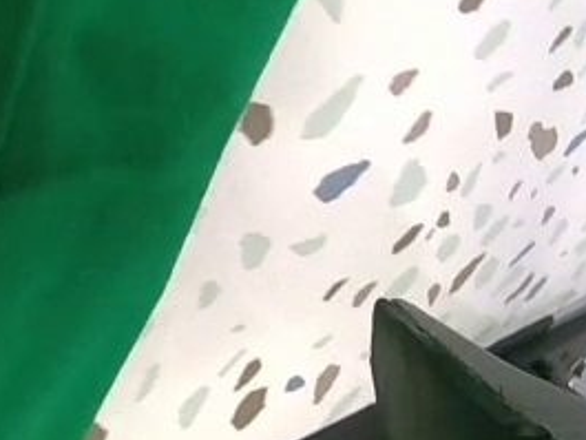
What depth would a depth sensor at the camera report for the surface at <29, 166>? Answer in centimetres. In this image, the depth of the surface at <29, 166> is roughly 14.1 cm.
What depth would a depth sensor at the camera report for the surface at <584, 264>? Answer in centimetres. In this image, the depth of the surface at <584, 264> is roughly 46.2 cm.
What depth would a depth sensor at the camera report for the surface at <447, 268>? Answer in centimetres. In this image, the depth of the surface at <447, 268> is roughly 32.6 cm.
What depth would a depth sensor at the camera report for the surface at <191, 253>? Answer in centimetres. In this image, the depth of the surface at <191, 253> is roughly 20.1 cm.
What depth would a depth sensor at the camera report for the surface at <65, 206>? Answer in centimetres. In this image, the depth of the surface at <65, 206> is roughly 15.2 cm.
What depth would a depth sensor at the camera report for the surface at <560, 284>? Answer in centimetres. In this image, the depth of the surface at <560, 284> is roughly 45.2 cm.
